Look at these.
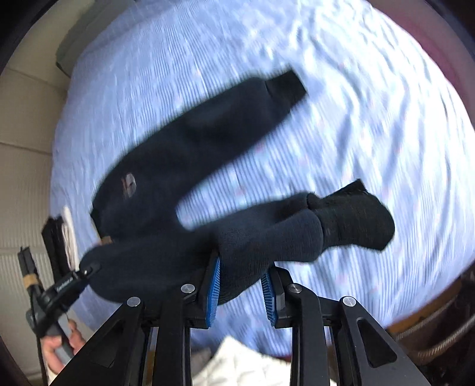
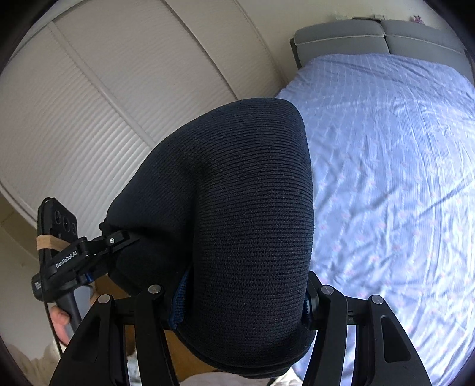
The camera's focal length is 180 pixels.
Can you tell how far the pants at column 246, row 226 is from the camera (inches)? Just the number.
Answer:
3.1
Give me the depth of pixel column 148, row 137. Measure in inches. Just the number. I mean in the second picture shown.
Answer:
44.7
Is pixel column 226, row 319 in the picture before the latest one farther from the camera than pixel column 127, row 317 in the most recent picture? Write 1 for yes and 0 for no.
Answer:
1
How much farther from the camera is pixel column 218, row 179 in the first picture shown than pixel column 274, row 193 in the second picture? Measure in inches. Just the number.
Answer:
7.9
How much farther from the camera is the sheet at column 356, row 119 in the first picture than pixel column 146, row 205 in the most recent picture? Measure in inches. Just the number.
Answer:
3.9
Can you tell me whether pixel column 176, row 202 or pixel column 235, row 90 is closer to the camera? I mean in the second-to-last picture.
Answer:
pixel column 235, row 90
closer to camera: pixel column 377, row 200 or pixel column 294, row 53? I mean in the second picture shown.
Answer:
pixel column 377, row 200
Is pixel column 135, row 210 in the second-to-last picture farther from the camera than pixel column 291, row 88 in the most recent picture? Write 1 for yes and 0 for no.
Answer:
0
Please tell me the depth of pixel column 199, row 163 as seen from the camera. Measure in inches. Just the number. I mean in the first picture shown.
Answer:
10.8
